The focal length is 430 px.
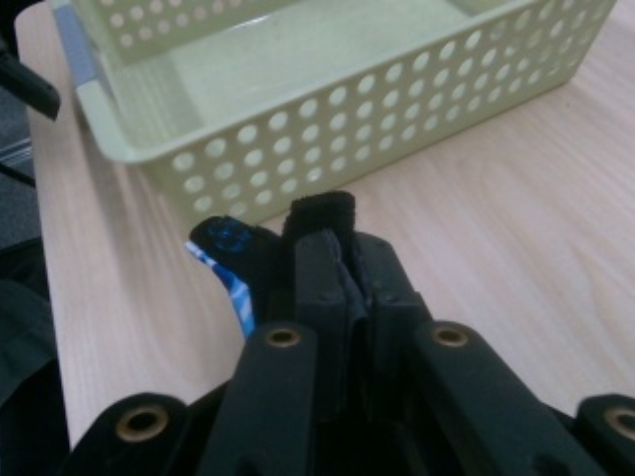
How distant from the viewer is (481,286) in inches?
8.58

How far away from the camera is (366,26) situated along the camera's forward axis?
1.110 feet

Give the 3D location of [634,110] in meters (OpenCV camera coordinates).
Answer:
(0.196, -0.080, 0.275)

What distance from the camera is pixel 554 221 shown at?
23.6cm

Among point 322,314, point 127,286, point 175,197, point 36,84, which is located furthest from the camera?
point 36,84

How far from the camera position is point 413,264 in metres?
0.227

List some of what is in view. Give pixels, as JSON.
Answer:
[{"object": "blue-and-white striped wrapper", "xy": [239, 292]}]

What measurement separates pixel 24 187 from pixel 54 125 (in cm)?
102.5

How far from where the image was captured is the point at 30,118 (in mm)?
312

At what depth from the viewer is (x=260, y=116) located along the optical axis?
18.0cm

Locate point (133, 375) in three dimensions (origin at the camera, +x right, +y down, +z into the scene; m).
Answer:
(-0.089, 0.067, 0.204)

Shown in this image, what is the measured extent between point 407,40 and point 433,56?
137 millimetres

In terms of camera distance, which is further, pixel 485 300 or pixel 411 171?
pixel 411 171

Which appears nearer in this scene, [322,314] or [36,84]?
[322,314]

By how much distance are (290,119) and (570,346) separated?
162 millimetres

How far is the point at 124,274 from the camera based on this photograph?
0.770 ft

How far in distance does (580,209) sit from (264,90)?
212 millimetres

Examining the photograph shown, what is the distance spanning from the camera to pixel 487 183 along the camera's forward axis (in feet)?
0.826
